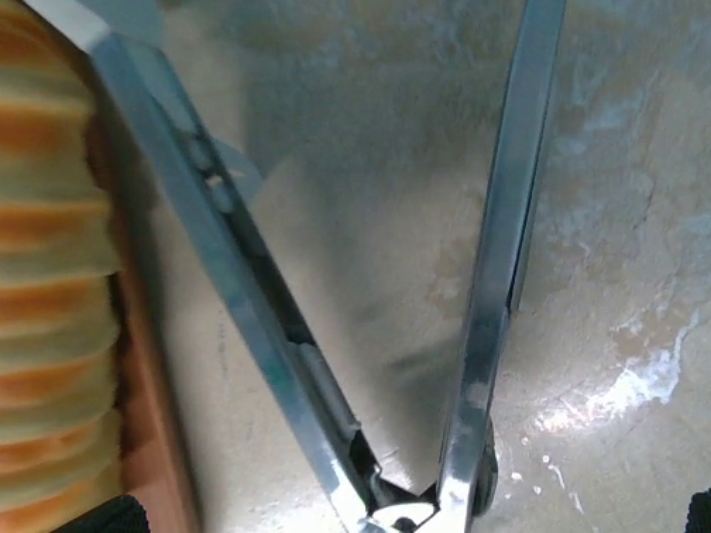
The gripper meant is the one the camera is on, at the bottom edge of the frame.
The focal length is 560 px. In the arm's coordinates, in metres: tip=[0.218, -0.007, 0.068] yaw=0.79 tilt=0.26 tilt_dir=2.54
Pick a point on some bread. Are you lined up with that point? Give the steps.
Bread: at (20, 282)
Going straight down, the gripper lands at: (427, 399)
Error right in the image: about -0.083 m
Error up in the image: about 0.039 m
Image right, in the arm's axes = (cos(yaw), sin(yaw)) = (cos(0.79), sin(0.79)) = (0.704, 0.710)
Image up, in the arm's axes = (-sin(yaw), cos(yaw)) = (-0.710, 0.704)
Move = error right * image right + error up * image up = -0.083 * (0.704, 0.710) + 0.039 * (-0.710, 0.704) = (-0.086, -0.031) m
Target = tip + move = (0.218, -0.007) + (-0.086, -0.031) = (0.132, -0.038) m
Length of the move = sqrt((-0.086)^2 + (-0.031)^2) = 0.091 m
Lined up (within 0.02 m)? 0.091 >= 0.02, so no
